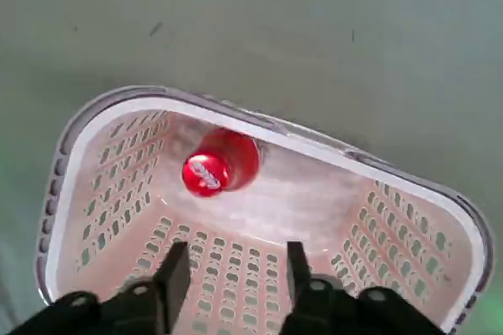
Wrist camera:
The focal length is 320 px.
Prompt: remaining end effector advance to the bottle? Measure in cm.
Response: Approximately 9.4 centimetres.

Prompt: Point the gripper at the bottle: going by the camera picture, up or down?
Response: Up.

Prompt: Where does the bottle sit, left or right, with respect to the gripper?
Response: Left.

